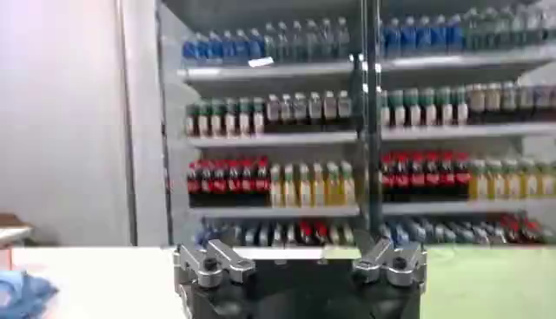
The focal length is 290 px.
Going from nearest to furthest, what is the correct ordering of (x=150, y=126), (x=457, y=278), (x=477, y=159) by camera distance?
(x=457, y=278), (x=477, y=159), (x=150, y=126)

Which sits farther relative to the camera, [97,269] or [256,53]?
[256,53]

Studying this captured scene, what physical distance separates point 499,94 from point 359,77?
0.675 metres

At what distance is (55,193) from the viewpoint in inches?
85.38

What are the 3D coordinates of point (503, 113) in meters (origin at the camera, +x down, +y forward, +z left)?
(-0.243, 1.375, -1.087)

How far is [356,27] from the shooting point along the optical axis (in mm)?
1325

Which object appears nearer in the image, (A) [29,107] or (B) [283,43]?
(B) [283,43]

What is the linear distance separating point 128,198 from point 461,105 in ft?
7.166

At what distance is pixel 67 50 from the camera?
204.4cm

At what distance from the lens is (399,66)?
4.577 feet

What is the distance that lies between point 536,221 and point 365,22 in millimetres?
1252

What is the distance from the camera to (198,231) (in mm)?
1540

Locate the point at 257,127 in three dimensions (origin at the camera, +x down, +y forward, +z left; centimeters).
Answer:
(-17.7, 143.9, 10.6)

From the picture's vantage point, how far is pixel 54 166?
84.43 inches

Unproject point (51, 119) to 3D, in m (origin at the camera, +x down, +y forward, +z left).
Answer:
(-0.327, 2.104, 1.681)

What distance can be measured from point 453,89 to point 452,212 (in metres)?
0.663

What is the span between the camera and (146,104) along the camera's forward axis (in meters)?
2.050

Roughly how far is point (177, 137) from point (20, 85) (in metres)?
1.386

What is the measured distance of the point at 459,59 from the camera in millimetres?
1346

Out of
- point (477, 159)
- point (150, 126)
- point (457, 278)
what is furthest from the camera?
point (150, 126)

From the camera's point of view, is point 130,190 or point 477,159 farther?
point 130,190

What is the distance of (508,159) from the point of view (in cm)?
135.3

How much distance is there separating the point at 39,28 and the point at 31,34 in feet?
0.247
